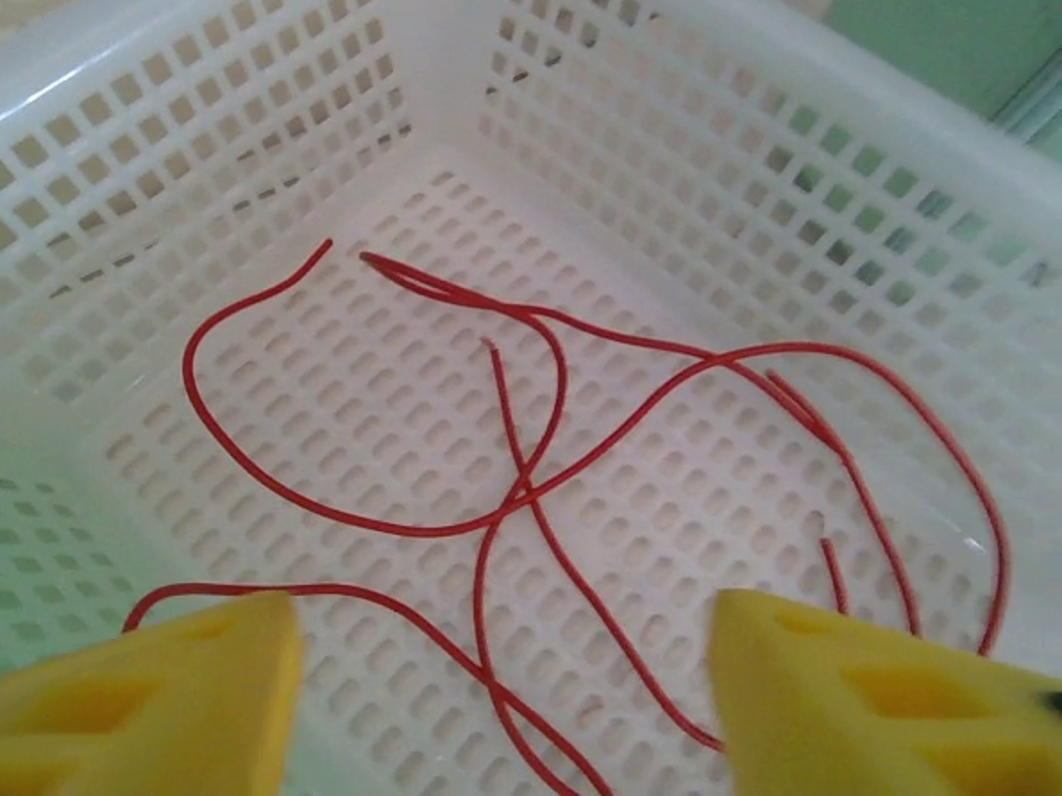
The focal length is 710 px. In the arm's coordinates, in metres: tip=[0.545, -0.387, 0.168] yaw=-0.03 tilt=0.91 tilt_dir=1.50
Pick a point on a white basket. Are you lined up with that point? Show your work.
White basket: at (590, 126)
Going straight down, the gripper lands at: (482, 675)
Gap right in the picture: about 0.038 m
Gap up in the picture: about 0.177 m
Picture right, in the arm's axes = (cos(yaw), sin(yaw)) = (cos(-0.03), sin(-0.03)) = (1.000, -0.030)
Picture up, in the arm's axes = (-sin(yaw), cos(yaw)) = (0.030, 1.000)
Move = gap right * picture right + gap up * picture up = 0.038 * (1.000, -0.030) + 0.177 * (0.030, 1.000) = (0.043, 0.176) m
New position = tip + move = (0.545, -0.387) + (0.043, 0.176) = (0.588, -0.211) m
Length of the move = sqrt(0.043^2 + 0.176^2) = 0.181 m
Lined up (within 0.02 m)? 0.181 >= 0.02, so no
